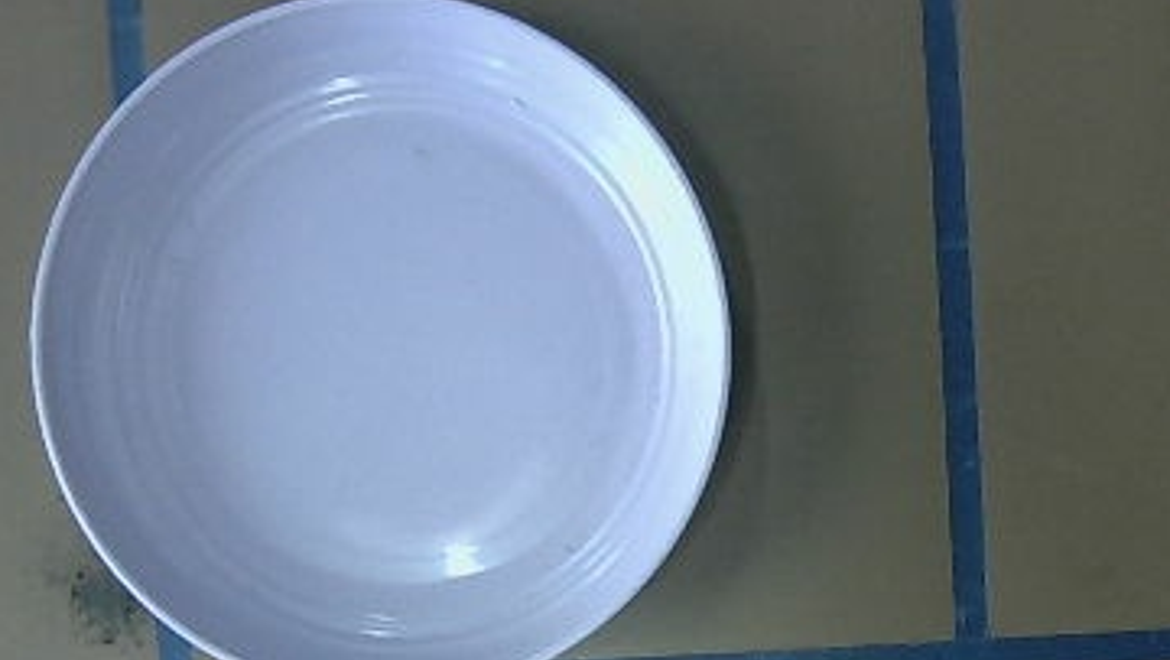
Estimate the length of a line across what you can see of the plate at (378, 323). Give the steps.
Actual span: about 19.7 cm
Edges: (34, 346), (726, 346)
Apparent span = 726 - 34 = 692 px
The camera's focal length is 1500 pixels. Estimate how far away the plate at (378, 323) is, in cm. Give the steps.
Distance = focal length * actual span / apparent span = 1500 * 19.7 / 692 = 42.7 cm
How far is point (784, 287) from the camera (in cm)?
44.5
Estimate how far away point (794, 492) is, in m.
0.448
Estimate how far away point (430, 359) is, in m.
0.446
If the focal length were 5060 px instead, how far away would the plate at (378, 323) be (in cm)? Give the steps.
Distance = focal length * actual span / apparent span = 5060 * 19.7 / 692 = 144.0 cm
